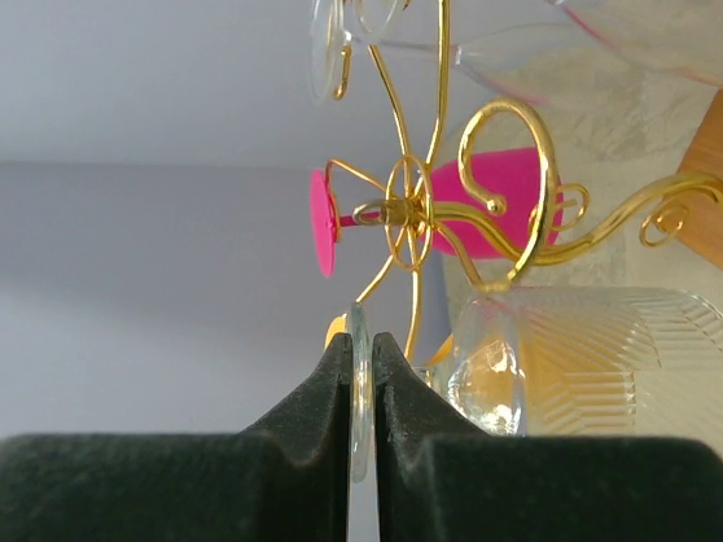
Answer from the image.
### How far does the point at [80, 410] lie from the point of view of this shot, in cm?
It's roughly 73.7 cm from the lens.

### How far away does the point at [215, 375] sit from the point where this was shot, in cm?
Close to 80.0 cm.

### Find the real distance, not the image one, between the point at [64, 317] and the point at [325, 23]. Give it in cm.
66.6 cm or so.

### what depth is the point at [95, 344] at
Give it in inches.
That's 30.0 in.

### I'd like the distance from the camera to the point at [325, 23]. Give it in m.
0.287 m from the camera.

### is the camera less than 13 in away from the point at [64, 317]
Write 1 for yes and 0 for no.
0

